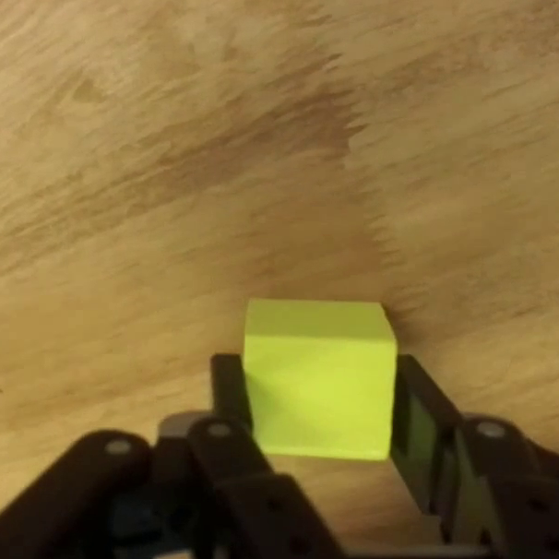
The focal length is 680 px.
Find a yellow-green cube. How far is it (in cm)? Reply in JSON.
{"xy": [319, 343], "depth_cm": 15.4}
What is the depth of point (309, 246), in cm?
17.9
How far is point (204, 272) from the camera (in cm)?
18.6
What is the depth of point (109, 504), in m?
0.11
